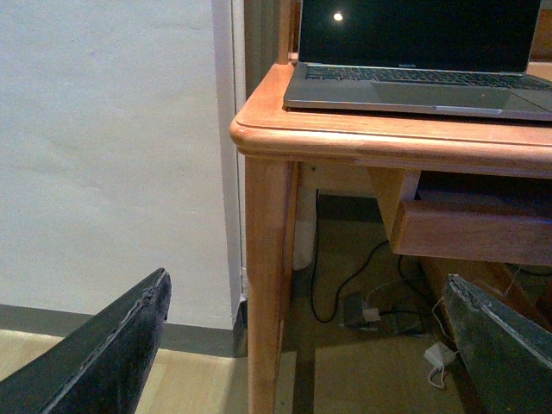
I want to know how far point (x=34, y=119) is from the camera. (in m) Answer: 0.620 metres
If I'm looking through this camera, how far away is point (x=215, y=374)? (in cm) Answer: 91.6 centimetres
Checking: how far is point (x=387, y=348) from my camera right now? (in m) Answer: 1.017 metres
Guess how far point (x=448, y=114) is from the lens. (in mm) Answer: 300 millimetres
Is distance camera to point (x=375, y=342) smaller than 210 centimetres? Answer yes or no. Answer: yes
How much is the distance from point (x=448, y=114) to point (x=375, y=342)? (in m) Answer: 0.887 metres
